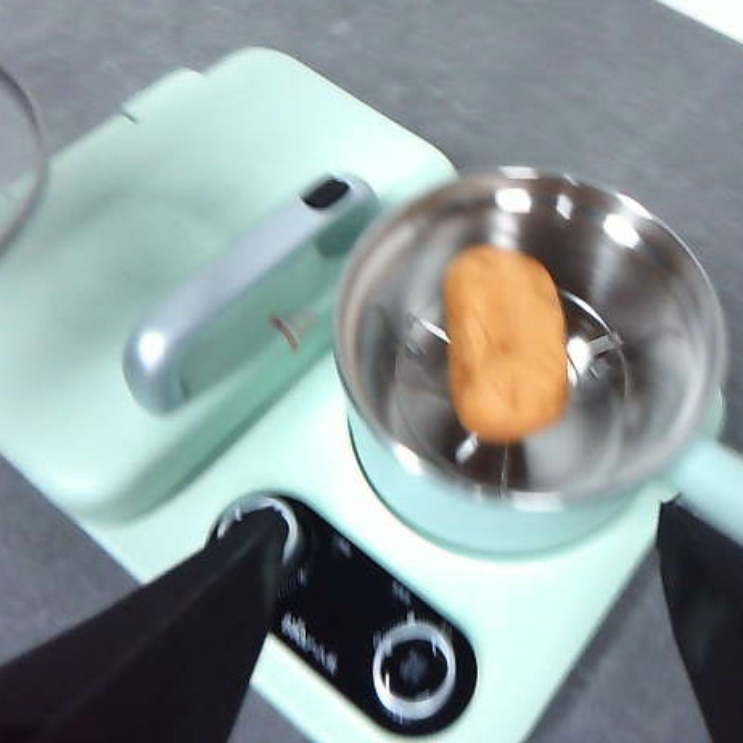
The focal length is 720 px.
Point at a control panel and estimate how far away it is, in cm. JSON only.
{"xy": [369, 637], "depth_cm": 31.1}
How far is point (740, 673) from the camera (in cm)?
9.2
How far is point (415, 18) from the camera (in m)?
0.611
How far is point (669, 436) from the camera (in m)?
0.280
